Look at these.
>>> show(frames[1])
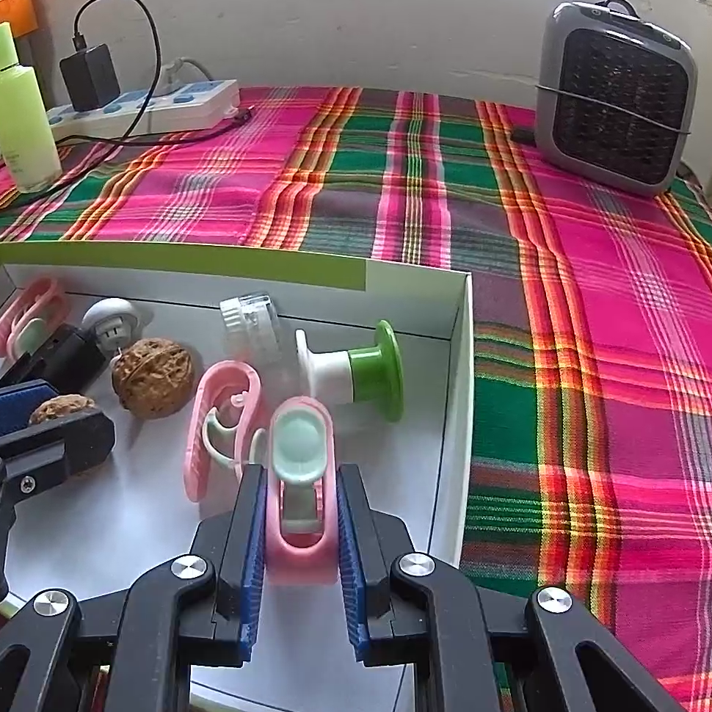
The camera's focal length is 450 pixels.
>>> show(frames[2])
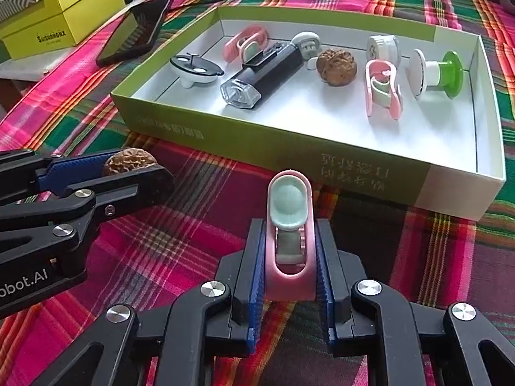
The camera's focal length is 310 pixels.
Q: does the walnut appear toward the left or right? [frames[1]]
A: left
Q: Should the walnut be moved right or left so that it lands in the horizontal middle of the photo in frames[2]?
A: left
